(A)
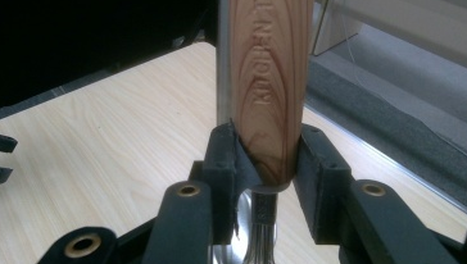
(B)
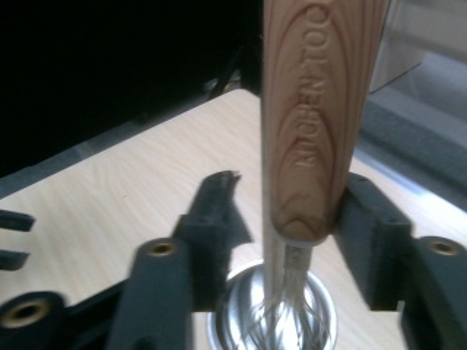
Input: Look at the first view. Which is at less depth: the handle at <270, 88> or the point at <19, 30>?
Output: handle at <270, 88>
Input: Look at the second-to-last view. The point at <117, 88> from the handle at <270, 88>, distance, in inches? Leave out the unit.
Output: 21.4
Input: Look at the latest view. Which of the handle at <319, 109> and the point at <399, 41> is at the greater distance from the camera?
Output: point at <399, 41>
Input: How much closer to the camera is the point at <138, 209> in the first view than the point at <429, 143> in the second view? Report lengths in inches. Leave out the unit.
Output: 44.4
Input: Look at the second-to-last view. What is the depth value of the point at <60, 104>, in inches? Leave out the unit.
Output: 20.7
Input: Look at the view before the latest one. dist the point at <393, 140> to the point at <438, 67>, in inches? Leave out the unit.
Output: 36.4
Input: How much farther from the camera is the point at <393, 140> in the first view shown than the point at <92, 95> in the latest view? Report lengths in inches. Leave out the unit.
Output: 19.7
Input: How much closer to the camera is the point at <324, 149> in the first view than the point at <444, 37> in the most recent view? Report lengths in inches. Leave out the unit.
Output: 51.0
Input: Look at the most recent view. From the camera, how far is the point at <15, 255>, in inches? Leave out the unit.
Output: 14.1
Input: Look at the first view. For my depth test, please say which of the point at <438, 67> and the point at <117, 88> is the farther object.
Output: point at <438, 67>
